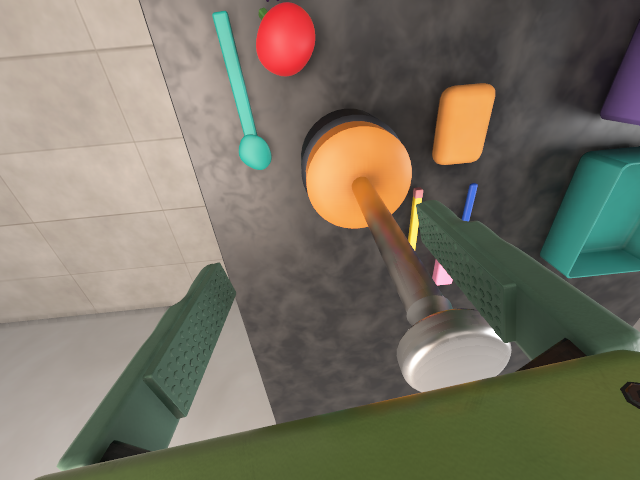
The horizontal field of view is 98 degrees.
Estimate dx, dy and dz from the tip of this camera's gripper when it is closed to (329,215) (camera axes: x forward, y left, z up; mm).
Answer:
(153, -10, 33)

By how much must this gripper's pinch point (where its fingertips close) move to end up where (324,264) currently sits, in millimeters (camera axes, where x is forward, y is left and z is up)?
(307, -7, -34)

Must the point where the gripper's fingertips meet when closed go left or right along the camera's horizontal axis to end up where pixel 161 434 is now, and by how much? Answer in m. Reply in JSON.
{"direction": "left", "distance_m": 0.050}

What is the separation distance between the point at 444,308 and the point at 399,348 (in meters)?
0.029

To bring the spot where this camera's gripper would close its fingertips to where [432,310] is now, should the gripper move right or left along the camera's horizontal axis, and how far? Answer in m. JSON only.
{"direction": "right", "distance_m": 0.050}

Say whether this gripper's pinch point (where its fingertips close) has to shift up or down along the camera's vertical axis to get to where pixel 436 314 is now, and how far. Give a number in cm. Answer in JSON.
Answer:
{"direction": "down", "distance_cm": 2.3}

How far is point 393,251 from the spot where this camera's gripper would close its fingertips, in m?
0.049

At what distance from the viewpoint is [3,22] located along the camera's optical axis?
941 mm

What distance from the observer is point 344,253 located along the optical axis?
17.50 inches

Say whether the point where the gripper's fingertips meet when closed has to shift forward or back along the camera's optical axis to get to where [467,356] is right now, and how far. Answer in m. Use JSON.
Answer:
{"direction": "back", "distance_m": 0.040}

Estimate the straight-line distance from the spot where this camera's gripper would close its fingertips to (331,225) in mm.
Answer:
271

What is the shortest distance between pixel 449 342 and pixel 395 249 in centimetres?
7.3

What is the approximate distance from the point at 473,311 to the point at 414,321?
0.093 feet

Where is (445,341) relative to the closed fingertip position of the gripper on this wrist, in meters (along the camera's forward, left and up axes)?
(-0.046, -0.046, -0.031)

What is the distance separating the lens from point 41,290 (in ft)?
5.058

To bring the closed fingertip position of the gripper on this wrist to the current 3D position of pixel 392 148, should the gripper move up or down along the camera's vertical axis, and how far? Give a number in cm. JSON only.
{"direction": "up", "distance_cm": 9.4}

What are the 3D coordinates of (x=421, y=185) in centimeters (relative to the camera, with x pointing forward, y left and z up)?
(39.1, -14.4, 7.7)

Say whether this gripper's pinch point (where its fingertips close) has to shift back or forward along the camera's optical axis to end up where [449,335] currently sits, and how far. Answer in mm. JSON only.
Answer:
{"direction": "back", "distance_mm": 46}

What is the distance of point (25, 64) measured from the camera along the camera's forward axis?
1.005m

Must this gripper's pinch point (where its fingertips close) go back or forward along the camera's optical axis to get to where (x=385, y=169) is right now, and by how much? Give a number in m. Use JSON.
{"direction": "forward", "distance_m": 0.127}
